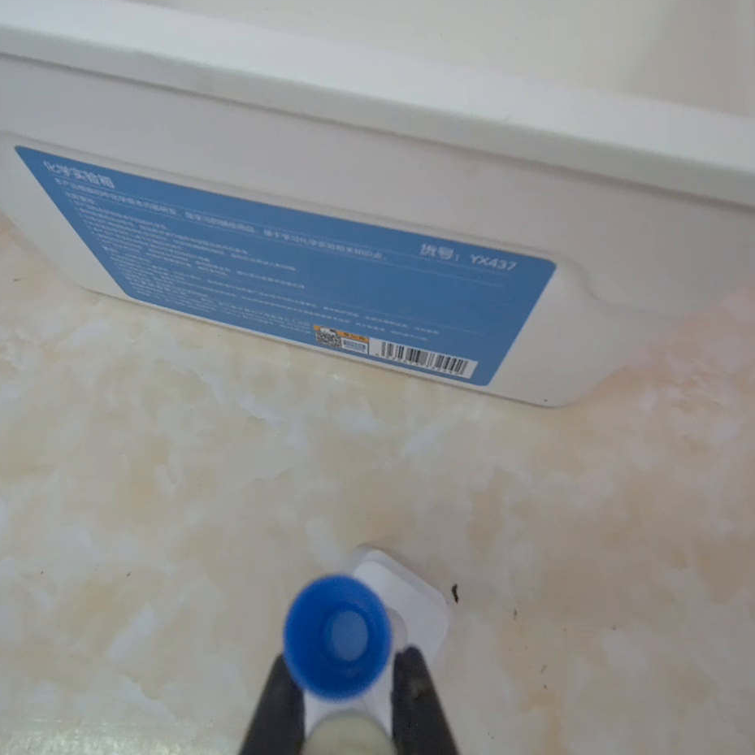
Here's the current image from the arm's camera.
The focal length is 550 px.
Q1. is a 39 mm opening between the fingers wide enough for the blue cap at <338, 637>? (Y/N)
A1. Y

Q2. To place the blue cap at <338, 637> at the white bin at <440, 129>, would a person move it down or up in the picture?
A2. up

